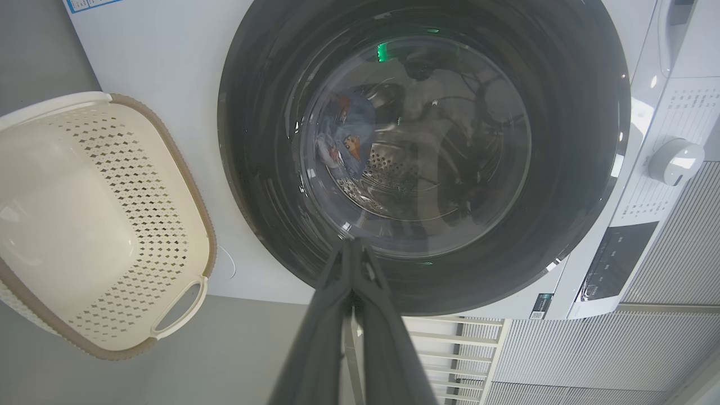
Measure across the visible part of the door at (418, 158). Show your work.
Real size ≈ 42.5 cm
Edge pixels: (222, 158), (613, 158)
Apparent size = 613 - 222 = 391 px
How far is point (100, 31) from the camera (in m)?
0.321
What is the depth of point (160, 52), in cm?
32.4
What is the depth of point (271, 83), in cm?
29.5
